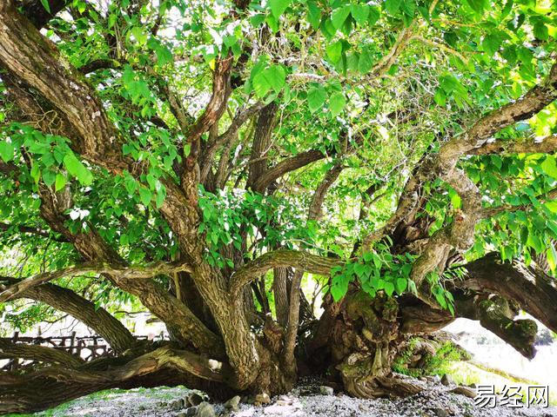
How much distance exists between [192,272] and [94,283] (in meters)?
2.42

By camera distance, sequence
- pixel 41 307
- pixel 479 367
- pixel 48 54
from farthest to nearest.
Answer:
pixel 479 367 → pixel 41 307 → pixel 48 54

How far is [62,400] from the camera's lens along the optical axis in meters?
3.57

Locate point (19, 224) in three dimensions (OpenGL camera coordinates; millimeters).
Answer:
(-2452, -153, -3705)

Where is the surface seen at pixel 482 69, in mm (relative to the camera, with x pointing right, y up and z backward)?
(1272, 870, -2438)

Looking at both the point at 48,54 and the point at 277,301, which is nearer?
the point at 48,54

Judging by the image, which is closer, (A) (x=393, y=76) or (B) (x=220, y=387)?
(A) (x=393, y=76)

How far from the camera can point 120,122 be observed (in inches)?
110

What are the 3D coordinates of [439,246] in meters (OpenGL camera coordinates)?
(1.12, -0.26, -2.72)

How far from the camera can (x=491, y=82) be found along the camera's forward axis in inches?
81.5

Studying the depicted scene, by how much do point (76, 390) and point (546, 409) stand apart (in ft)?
15.7

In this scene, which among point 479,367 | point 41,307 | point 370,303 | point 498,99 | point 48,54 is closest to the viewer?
point 48,54

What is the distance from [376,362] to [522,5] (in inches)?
139

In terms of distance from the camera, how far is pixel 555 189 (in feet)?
6.70

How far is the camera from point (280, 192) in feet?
17.5

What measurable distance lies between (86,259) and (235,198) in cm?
142

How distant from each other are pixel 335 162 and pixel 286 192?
1326 millimetres

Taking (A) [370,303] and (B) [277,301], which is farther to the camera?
(B) [277,301]

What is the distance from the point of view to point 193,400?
4.49 meters

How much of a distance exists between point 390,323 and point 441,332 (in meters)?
2.63

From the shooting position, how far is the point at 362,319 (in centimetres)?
419

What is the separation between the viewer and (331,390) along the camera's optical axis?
4324 mm

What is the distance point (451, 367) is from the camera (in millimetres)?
5719
